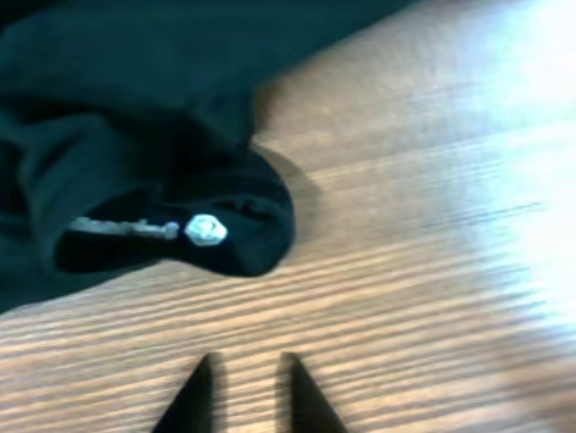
Estimate the camera's range to point (x=303, y=226). Report lengths in millimeters. Reply in plain English. Answer: Approximately 245 millimeters.
Point (x=302, y=68) is how far from the camera? Report lengths in millimeters. Reply in plain English. Answer: Its depth is about 222 millimeters.
Need to know the nearer one: point (x=33, y=358) or point (x=526, y=406). Reply in plain English. Answer: Point (x=33, y=358) sits closer.
How far is point (x=526, y=406) to point (x=33, y=358)? Report lengths in millimeters. Reply in plain English. Answer: Straight line: 291 millimeters.
If I'm looking through this camera, how far away is point (x=111, y=354)? Report lengths in millimeters. Reply in plain English. Answer: 255 millimeters.
please estimate depth for point (x=358, y=127)
Report lengths in millimeters. Reply in plain English. Answer: Around 232 millimeters.
